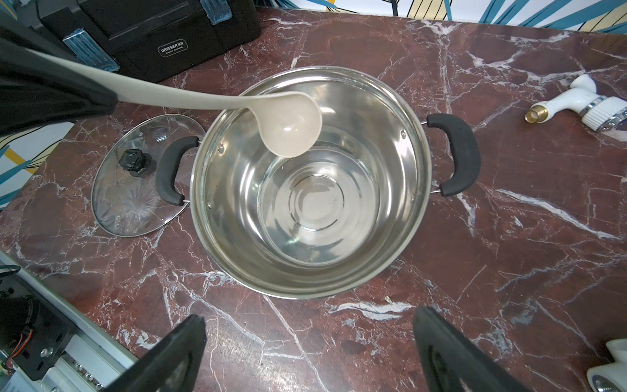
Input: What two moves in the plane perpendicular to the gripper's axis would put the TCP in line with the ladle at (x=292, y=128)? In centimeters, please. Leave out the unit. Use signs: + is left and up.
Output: +2.4, +2.7
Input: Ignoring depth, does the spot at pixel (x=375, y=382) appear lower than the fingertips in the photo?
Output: yes
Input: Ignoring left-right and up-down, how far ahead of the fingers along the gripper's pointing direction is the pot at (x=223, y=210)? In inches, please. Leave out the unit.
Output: 7.0
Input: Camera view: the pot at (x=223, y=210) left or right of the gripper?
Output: left
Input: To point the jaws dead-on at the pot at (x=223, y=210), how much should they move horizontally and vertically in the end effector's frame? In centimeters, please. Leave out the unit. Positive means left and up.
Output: +10.8, -5.6
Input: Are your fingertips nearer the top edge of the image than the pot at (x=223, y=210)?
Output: no
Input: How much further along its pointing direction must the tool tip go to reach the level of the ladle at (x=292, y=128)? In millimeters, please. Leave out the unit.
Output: 239
